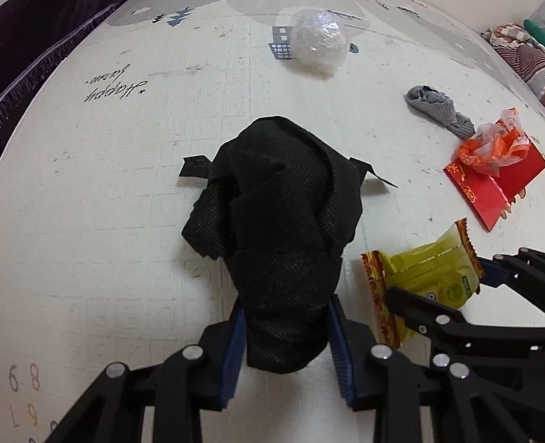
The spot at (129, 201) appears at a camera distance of 17.4 centimeters.
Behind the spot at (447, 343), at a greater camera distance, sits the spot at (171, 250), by 7.5 centimeters.
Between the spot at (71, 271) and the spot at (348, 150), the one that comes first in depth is the spot at (71, 271).
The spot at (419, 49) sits 33.6 centimeters from the camera.
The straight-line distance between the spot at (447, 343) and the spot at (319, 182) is 9.0 centimeters.
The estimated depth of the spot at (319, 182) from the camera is 10.0 centimeters.
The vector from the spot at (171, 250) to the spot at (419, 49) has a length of 48.4 centimeters.
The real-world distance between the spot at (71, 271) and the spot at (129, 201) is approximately 6.9 centimeters.
